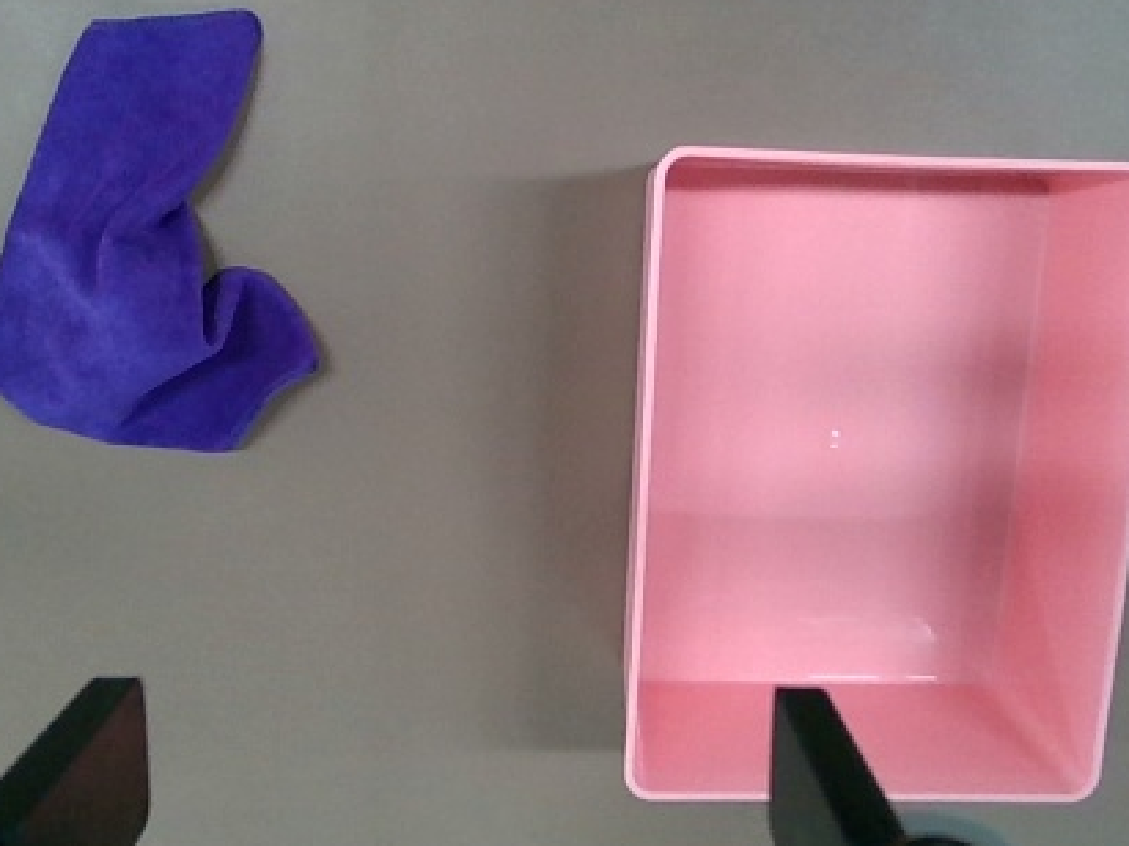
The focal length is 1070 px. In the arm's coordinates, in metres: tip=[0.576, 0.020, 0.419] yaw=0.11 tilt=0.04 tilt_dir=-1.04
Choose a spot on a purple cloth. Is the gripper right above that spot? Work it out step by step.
Purple cloth: pixel (108, 341)
Where the gripper would land: (501, 314)
Gap right in the picture ≈ -0.206 m
Gap up in the picture ≈ -0.008 m
Picture right, in the arm's axes = (cos(yaw), sin(yaw)) = (cos(0.11), sin(0.11)) = (0.994, 0.110)
Picture up, in the arm's axes = (-sin(yaw), cos(yaw)) = (-0.110, 0.994)
Move = gap right · picture right + gap up · picture up = -0.206 · (0.994, 0.110) + (-0.008) · (-0.110, 0.994) = (-0.204, -0.031) m
New position = tip + move = (0.576, 0.020) + (-0.204, -0.031) = (0.372, -0.011) m
Distance to move = √((-0.204)² + (-0.031)²) = 0.206 m
Lined up (within 0.02 m)? 0.206 ≥ 0.02, so no
